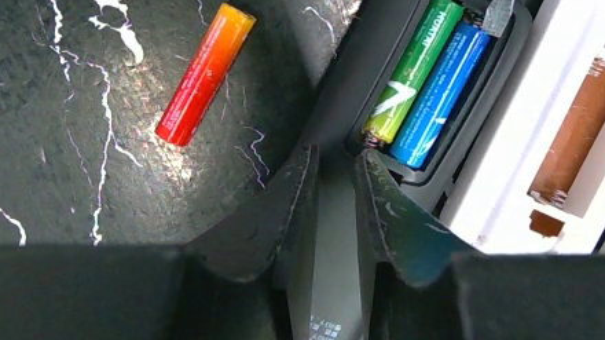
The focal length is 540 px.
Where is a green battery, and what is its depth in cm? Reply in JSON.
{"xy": [413, 66], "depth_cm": 14.7}
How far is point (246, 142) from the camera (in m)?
0.165
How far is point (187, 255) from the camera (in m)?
0.036
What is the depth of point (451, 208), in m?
0.164
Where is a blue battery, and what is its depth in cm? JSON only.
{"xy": [444, 94], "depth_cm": 14.9}
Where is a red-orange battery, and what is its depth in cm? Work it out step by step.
Location: (205, 73)
Edges: (169, 142), (239, 10)
Apparent span = √((239 − 169)² + (142 − 10)²) = 149 px
Physical span ≈ 4.3 cm
Depth = focal length × physical span / apparent span = 540 × 4.3 / 149 = 15.6 cm
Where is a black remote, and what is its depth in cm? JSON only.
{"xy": [376, 80], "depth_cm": 14.7}
